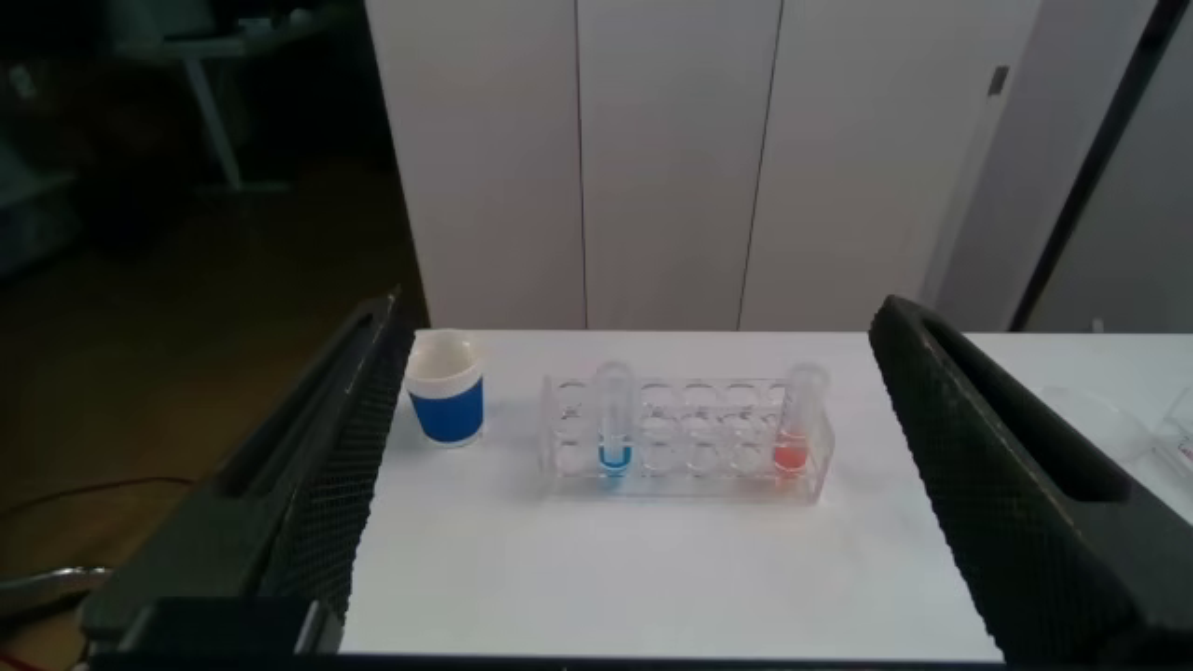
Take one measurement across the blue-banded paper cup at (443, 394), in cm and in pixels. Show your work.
Actual size ≈ 10.5 cm
Endpoints: (443, 330), (443, 444)
Size in pixels = 444 - 330 = 114 px
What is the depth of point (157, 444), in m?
1.650
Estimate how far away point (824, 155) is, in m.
1.180
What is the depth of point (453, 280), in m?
1.333
